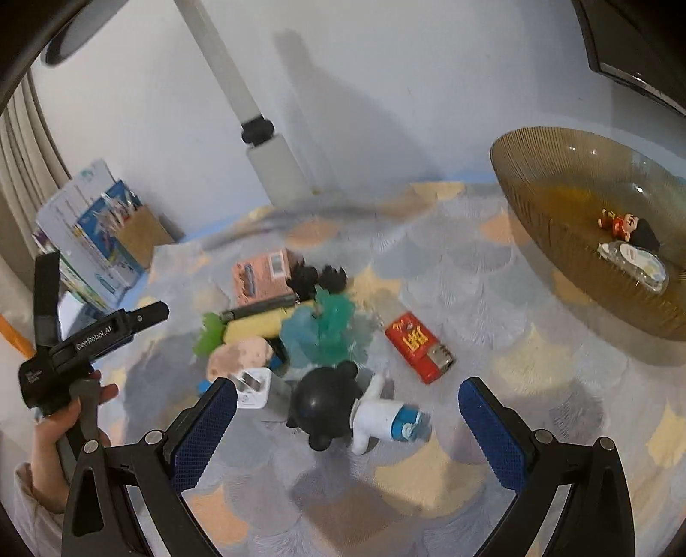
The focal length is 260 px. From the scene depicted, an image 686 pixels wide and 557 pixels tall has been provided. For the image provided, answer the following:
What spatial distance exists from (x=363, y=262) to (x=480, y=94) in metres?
0.223

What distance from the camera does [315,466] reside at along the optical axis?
12.3 cm

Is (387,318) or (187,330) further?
(187,330)

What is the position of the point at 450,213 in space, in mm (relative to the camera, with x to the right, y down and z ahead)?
(100, -80, 223)

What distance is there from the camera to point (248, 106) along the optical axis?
187 millimetres

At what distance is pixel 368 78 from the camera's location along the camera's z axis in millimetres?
199

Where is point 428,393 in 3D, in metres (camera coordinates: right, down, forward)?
(0.046, 0.052, 0.134)

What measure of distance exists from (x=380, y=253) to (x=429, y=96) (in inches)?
7.19

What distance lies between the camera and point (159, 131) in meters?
0.267

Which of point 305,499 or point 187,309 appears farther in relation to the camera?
point 187,309

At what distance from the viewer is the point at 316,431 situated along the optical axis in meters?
0.119

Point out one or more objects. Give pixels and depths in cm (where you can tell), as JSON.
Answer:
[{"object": "red lighter", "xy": [418, 347], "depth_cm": 14.1}, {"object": "black-headed white figurine", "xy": [343, 411], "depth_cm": 12.2}, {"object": "amber glass bowl", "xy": [558, 223]}, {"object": "pink box", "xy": [262, 274], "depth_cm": 19.9}, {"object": "white plug", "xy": [253, 388], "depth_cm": 13.8}, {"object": "scale-patterned cloth", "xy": [450, 274], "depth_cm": 17.9}]

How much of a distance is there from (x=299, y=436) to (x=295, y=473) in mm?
23

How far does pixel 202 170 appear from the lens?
0.327 meters

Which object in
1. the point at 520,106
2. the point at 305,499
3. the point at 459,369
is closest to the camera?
the point at 305,499

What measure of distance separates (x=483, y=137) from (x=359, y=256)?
0.202 metres

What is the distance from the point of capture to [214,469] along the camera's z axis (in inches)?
5.23

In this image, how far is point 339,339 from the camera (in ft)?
0.480
